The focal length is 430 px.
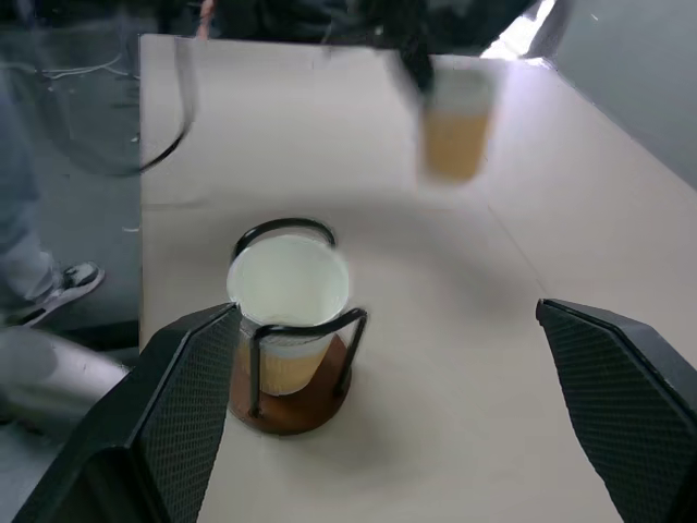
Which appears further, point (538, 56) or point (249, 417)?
point (538, 56)

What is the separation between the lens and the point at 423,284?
43.0cm

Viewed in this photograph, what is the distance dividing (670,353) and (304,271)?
221mm

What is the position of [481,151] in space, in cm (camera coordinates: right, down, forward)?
(11.4, -9.1, 35.1)

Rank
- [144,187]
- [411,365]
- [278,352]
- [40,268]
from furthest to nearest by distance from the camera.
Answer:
1. [40,268]
2. [144,187]
3. [411,365]
4. [278,352]

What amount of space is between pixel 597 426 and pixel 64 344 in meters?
0.54

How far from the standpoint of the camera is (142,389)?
6.5 centimetres

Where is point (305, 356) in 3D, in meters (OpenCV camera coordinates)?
(-0.023, 0.059, 0.265)

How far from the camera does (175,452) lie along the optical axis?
2.61 inches

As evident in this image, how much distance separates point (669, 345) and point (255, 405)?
26.0 centimetres

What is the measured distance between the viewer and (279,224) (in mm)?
278

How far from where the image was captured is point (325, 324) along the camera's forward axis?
0.23m

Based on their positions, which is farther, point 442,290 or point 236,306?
point 442,290

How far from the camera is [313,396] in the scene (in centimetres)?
32.3

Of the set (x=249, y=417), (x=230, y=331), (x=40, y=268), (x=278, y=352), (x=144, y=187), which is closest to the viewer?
(x=230, y=331)

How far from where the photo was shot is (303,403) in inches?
12.52

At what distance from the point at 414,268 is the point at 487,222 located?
13.5 centimetres

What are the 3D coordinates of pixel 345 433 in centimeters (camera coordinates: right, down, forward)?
(0.2, 12.7, 31.8)

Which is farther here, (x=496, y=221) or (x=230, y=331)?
(x=496, y=221)

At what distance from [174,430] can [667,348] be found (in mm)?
84

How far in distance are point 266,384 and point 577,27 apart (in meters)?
1.05

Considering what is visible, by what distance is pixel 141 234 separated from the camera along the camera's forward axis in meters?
0.41

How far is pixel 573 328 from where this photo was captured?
8.9 centimetres
